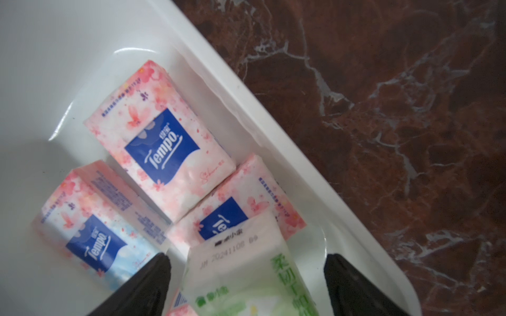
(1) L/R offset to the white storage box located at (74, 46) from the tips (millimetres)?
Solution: left 117 millimetres
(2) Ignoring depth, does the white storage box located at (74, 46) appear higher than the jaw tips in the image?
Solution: yes
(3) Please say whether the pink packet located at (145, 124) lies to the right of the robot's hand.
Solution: no
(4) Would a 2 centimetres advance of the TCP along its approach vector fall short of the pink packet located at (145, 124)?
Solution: yes
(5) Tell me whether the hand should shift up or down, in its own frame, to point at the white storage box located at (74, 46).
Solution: up
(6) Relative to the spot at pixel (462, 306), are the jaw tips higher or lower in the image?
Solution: higher
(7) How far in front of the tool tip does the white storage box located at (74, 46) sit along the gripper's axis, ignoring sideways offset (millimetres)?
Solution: 75 millimetres
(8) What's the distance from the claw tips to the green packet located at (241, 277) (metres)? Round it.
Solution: 0.02 metres
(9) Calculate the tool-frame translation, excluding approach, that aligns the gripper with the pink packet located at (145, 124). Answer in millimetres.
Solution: left 57 millimetres, up 60 millimetres
